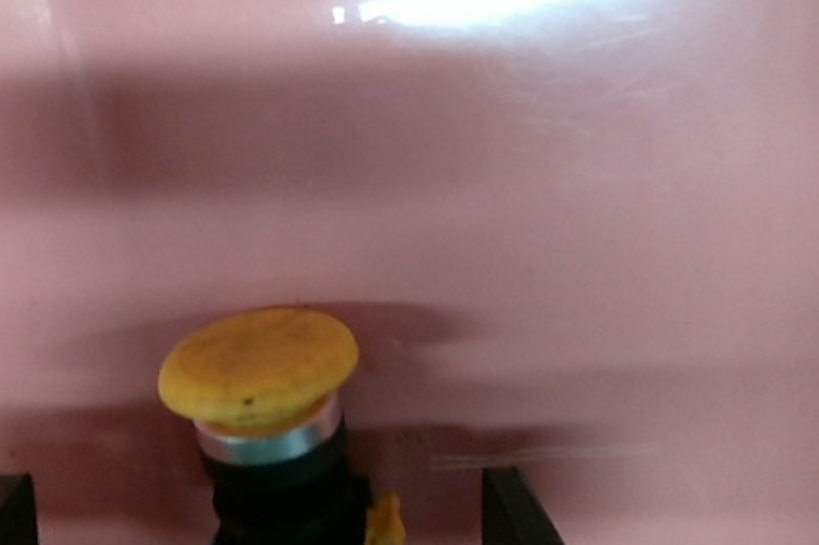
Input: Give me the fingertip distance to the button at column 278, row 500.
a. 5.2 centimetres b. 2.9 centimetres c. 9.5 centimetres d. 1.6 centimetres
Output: d
